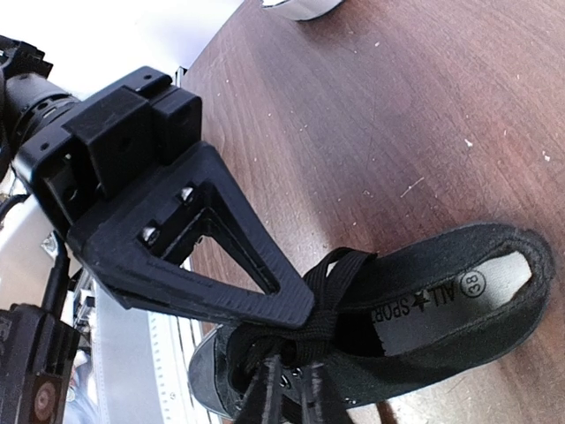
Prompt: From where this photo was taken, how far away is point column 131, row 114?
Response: Approximately 8.3 centimetres.

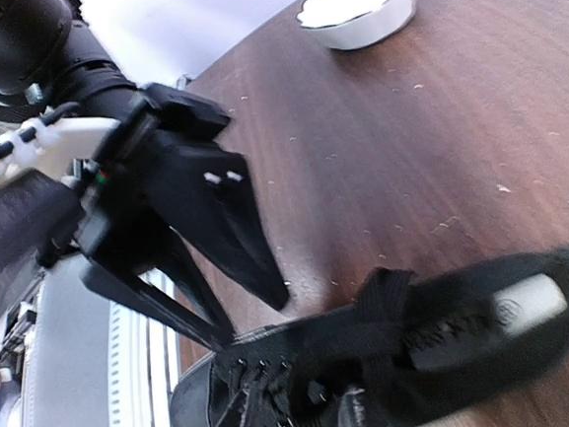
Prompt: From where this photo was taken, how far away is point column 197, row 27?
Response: Approximately 54.3 centimetres.

